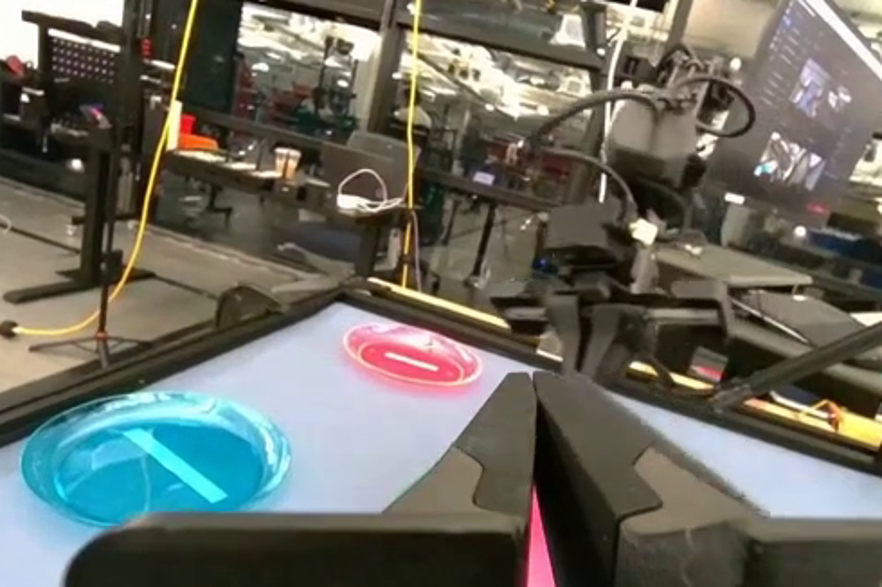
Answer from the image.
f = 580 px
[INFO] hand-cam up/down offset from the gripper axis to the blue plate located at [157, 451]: 18.4 centimetres down
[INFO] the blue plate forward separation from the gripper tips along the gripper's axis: 24.4 centimetres
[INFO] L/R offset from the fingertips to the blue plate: 23.1 centimetres to the left
